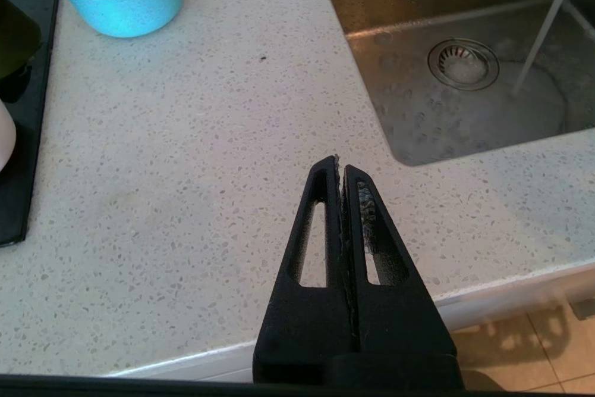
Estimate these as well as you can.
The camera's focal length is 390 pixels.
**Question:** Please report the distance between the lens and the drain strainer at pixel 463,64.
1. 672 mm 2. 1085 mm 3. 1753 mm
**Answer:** 1

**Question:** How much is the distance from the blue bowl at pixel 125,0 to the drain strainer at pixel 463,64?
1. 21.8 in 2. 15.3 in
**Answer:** 1

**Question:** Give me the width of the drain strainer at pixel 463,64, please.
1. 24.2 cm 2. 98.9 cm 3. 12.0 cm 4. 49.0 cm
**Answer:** 3

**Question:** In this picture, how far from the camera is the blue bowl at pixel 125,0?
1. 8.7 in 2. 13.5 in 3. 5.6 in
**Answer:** 2

